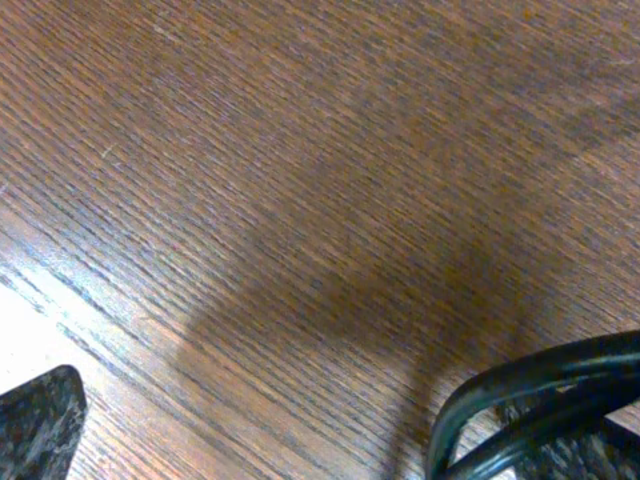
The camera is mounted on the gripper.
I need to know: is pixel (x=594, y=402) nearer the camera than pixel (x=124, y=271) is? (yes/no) yes
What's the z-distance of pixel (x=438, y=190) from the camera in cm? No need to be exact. approximately 10cm
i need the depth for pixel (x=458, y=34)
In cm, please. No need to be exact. approximately 10cm
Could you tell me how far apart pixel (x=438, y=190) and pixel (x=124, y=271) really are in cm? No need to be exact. approximately 8cm
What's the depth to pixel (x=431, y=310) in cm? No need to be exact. approximately 10cm
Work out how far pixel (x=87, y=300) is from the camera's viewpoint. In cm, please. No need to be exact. approximately 11cm
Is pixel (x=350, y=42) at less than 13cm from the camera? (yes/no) yes
